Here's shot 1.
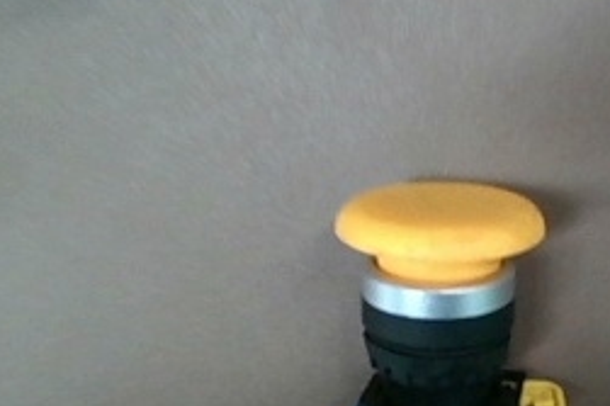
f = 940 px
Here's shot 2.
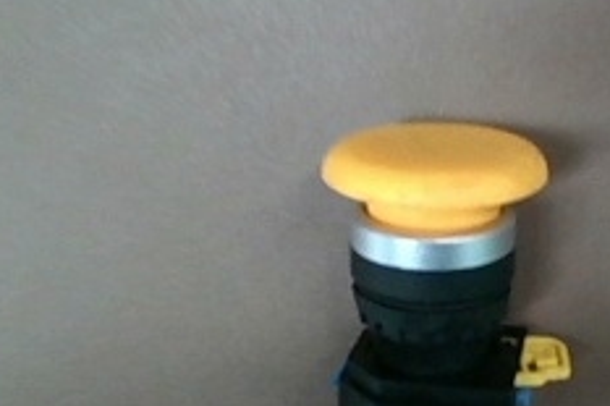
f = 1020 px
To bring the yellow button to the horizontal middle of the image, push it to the left.
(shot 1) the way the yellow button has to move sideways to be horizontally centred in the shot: left.
